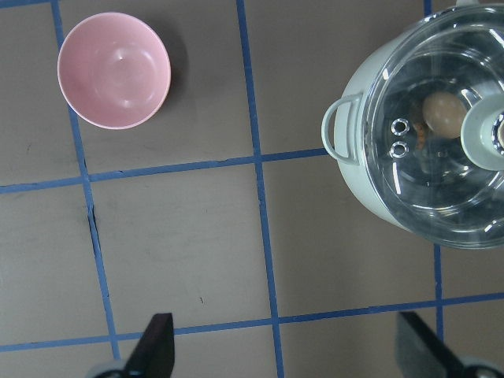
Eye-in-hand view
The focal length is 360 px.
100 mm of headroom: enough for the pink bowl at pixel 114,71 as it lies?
Yes
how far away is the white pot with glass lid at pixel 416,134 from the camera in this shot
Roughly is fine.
Approximately 447 mm
